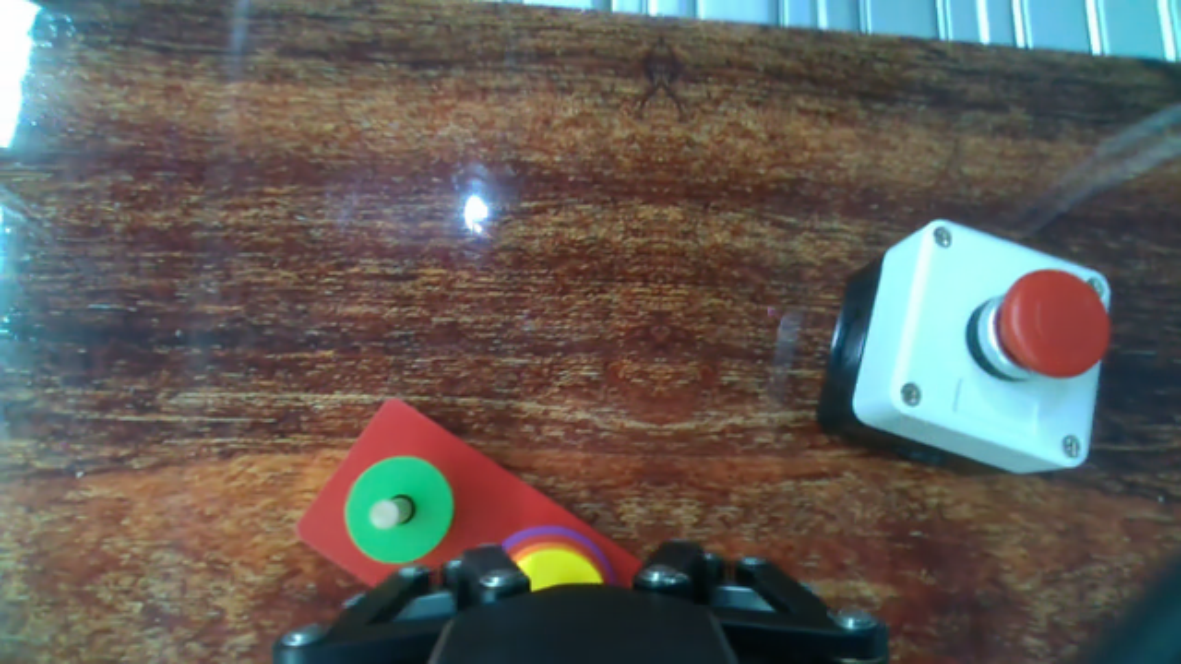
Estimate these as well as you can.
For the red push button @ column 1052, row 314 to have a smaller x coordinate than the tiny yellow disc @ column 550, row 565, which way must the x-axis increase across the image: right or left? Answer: left
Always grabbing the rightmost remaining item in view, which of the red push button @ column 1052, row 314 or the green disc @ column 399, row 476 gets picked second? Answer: the green disc
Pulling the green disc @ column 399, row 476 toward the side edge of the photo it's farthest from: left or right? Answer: right
